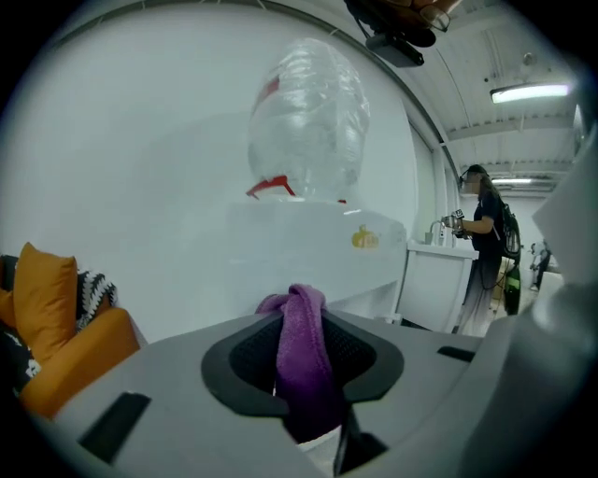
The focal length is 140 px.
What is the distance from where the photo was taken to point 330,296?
136 millimetres

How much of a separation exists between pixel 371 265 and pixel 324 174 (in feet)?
0.540

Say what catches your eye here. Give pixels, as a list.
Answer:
- purple cloth (306, 369)
- white water dispenser (307, 246)

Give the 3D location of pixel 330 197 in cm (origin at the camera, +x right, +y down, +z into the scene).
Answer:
(6.3, -8.4, 26.5)

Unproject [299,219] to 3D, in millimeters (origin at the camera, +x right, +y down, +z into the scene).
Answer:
(1, -17, 115)

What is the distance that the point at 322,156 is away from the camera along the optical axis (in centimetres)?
20.7

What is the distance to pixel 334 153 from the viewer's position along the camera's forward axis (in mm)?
211

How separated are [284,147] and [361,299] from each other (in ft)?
0.900

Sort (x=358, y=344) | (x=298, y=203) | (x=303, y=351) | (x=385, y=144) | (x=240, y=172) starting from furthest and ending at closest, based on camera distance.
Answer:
1. (x=385, y=144)
2. (x=240, y=172)
3. (x=298, y=203)
4. (x=303, y=351)
5. (x=358, y=344)

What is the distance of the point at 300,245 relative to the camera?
0.383 ft

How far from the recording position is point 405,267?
3.114 feet

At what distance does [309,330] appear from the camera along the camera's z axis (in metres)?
0.087

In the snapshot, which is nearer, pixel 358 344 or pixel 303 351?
pixel 358 344

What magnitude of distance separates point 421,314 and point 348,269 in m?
1.203

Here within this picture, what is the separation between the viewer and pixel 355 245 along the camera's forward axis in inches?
5.82

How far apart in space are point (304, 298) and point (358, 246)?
3.44 inches

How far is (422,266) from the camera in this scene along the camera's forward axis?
2.718ft

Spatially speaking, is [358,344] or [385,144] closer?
[358,344]
